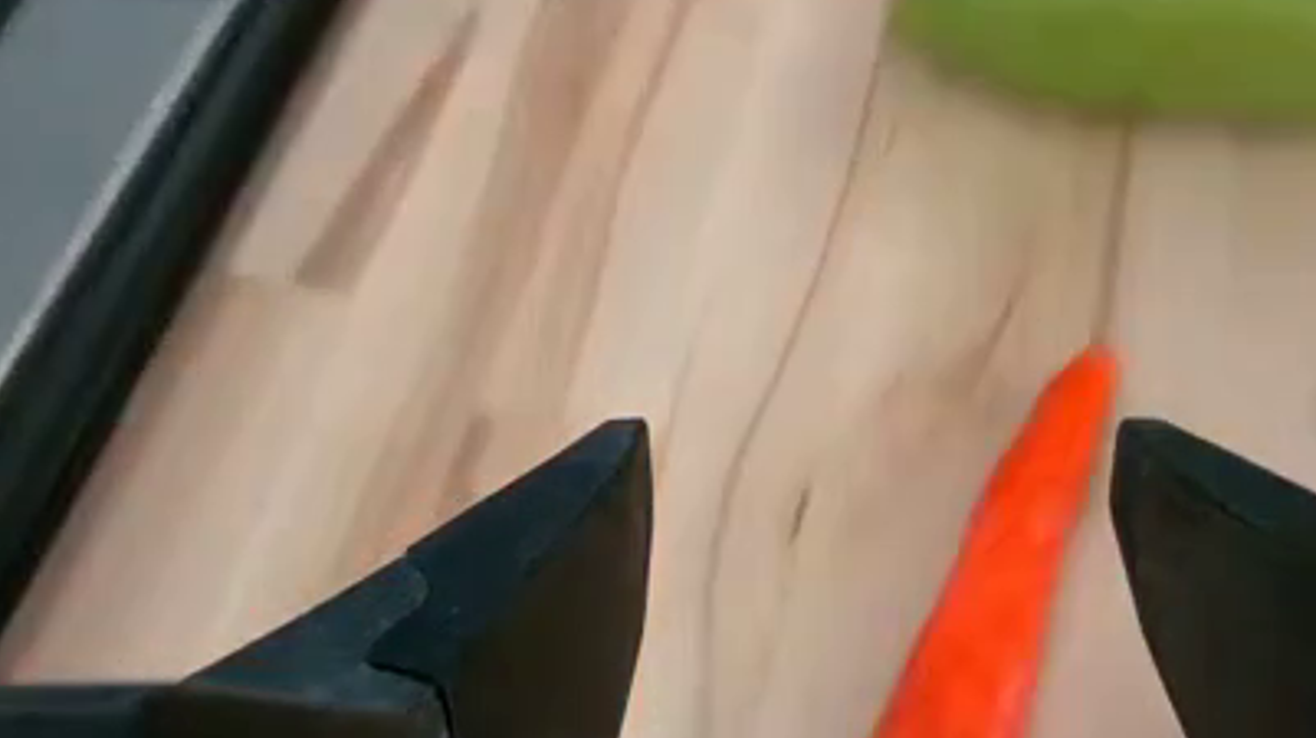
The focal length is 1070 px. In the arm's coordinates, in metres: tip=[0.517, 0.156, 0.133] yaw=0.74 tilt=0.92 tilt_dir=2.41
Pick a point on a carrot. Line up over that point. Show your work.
Carrot: pixel (989, 624)
Going straight down, the gripper lands at: (914, 688)
Error right in the picture ≈ 0.014 m
Error up in the picture ≈ 0.011 m
Picture right, in the arm's axes = (cos(yaw), sin(yaw)) = (cos(0.74), sin(0.74)) = (0.738, 0.674)
Picture up, in the arm's axes = (-sin(yaw), cos(yaw)) = (-0.674, 0.738)
Move = error right × picture right + error up × picture up = 0.014 × (0.738, 0.674) + 0.011 × (-0.674, 0.738) = (0.003, 0.018) m
Target = tip + move = (0.517, 0.156) + (0.003, 0.018) = (0.520, 0.174) m
Distance to move = √(0.003² + 0.018²) = 0.018 m
Lined up to begin with (within 0.02 m)? 0.018 < 0.02, so yes
